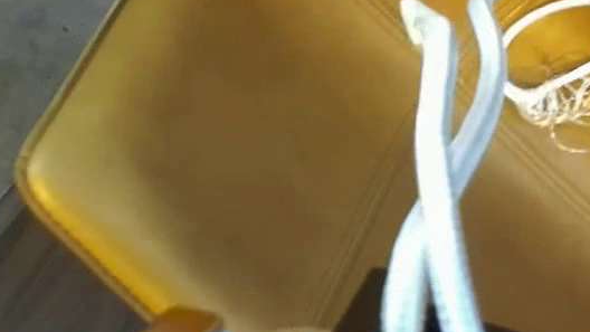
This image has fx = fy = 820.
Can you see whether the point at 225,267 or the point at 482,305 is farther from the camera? point at 482,305
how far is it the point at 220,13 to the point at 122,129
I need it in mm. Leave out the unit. 101
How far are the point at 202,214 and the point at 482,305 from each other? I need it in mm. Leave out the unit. 200
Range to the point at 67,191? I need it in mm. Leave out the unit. 373
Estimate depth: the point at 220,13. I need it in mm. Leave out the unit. 467
